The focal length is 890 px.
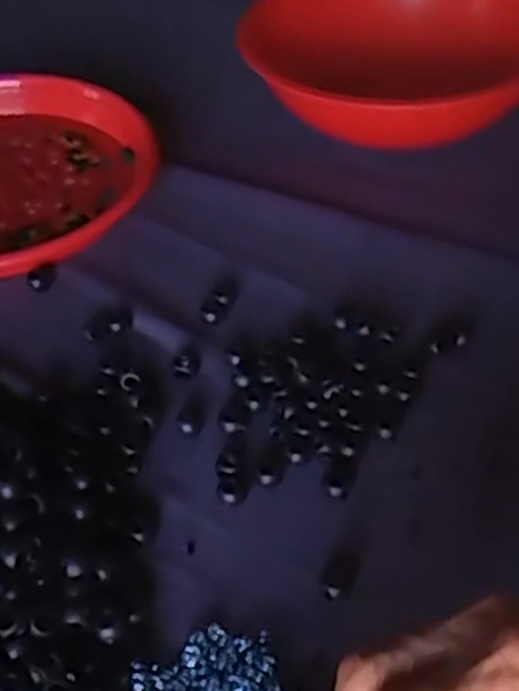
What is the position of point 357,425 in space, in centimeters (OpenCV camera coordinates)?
(5.3, 4.3, 48.5)

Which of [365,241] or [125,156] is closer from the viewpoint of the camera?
[365,241]

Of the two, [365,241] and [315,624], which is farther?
[365,241]

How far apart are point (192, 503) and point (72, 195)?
288 millimetres

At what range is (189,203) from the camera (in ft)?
2.093

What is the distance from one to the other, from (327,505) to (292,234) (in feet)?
0.725

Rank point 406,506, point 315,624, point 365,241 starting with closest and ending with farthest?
point 315,624 < point 406,506 < point 365,241

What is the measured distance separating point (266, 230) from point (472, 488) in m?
0.233

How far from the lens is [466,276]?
58.2 centimetres

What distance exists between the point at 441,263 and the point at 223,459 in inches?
8.44

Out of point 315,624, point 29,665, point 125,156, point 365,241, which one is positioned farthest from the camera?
point 125,156

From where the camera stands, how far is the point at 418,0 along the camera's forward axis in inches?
28.99

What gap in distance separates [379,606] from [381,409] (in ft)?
0.385

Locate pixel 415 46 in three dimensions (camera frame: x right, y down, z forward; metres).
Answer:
(0.129, -0.245, 0.743)

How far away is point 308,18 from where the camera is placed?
0.712 meters

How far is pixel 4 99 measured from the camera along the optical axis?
704 millimetres

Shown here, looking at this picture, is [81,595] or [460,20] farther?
[460,20]

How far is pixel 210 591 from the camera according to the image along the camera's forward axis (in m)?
0.425

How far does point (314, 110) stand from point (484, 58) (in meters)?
0.177

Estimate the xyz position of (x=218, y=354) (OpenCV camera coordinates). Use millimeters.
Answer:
(-24, 6, 528)

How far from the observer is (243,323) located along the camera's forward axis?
0.548m

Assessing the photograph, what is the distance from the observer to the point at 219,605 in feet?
1.381

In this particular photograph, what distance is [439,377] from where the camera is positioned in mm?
511
